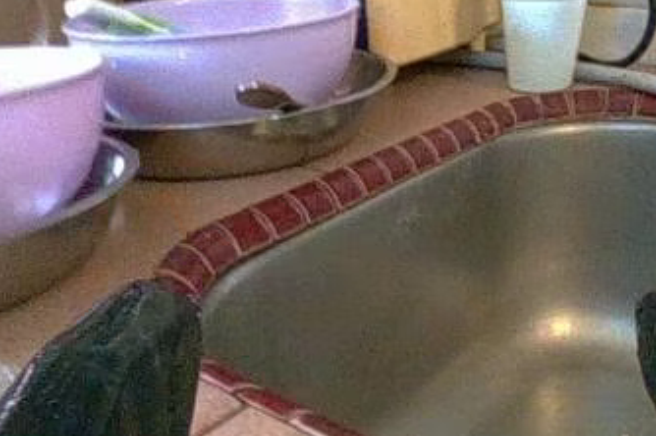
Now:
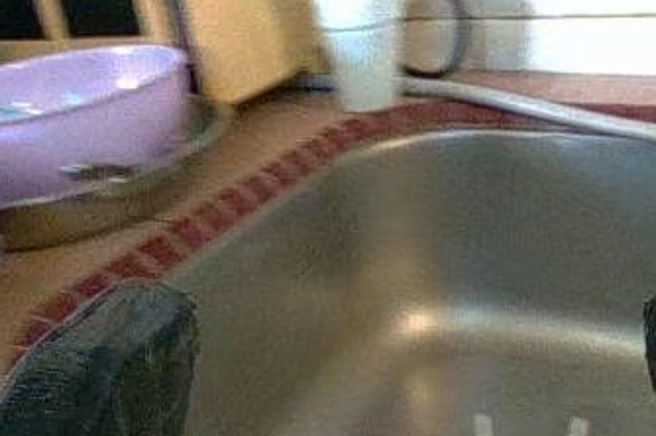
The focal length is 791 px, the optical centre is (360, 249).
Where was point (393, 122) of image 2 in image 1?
[566, 107]
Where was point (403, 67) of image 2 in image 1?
[580, 53]
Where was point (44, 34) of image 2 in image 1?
out of view
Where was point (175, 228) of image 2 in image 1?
[329, 180]
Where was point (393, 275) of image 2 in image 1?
[541, 272]
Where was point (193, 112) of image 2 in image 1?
[358, 67]
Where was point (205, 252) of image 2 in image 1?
[356, 209]
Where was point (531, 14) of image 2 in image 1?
out of view
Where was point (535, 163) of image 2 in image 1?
out of view
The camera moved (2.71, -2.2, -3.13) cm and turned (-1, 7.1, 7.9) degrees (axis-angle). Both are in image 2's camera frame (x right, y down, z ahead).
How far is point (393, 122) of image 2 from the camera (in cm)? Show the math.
Match in image 1: (566, 107)
Lens distortion: small
With the camera's turn undone = (566, 107) rotated by (1, -7.1, -7.9) degrees = (443, 76)
Parallax in x = 443 - 393 = 50 px
Pixels from centre = 443 - 360 = 83 px
Depth = (focal length * move right - pixels from centre * move ahead) / parallax = (791 * 2.71 - 83 * (-3.13)) / 50 = (2143.61 - (-259.79)) / 50 = 2403.4 / 50 = 48.1 cm
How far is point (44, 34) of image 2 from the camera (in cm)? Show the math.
Match in image 1: out of view, so can't triangulate
Depth: about 51.1 cm
